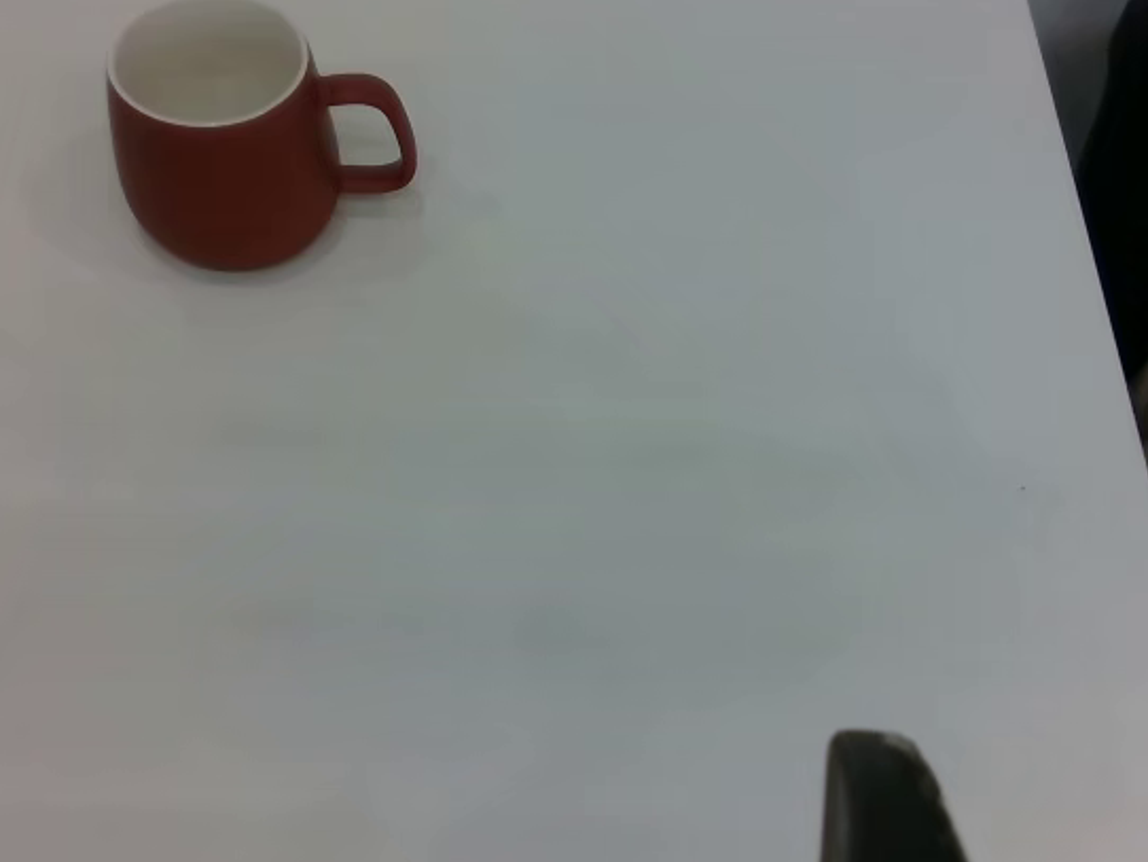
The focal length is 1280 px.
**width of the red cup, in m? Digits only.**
0.097

